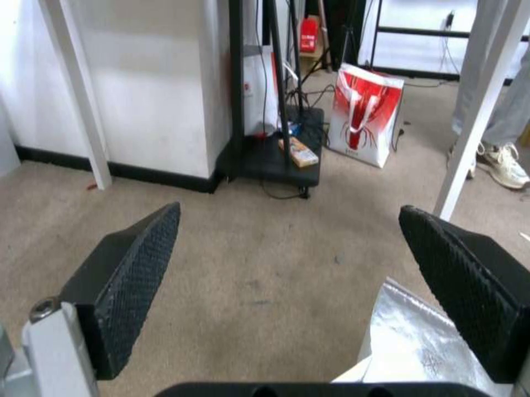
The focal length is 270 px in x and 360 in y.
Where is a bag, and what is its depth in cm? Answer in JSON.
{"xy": [367, 100], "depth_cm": 118.3}
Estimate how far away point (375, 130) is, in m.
1.201
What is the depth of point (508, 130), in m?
1.162
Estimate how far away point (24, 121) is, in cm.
112.9
